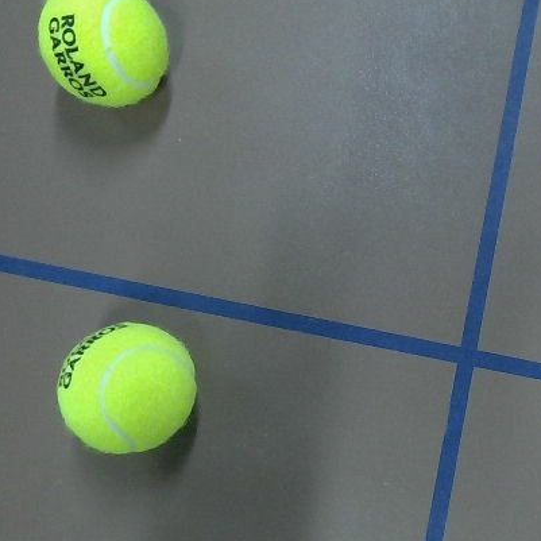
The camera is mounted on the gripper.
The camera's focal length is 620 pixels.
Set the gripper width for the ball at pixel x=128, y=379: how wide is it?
About 2.6 inches
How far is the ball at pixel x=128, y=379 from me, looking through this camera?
About 11.9 inches
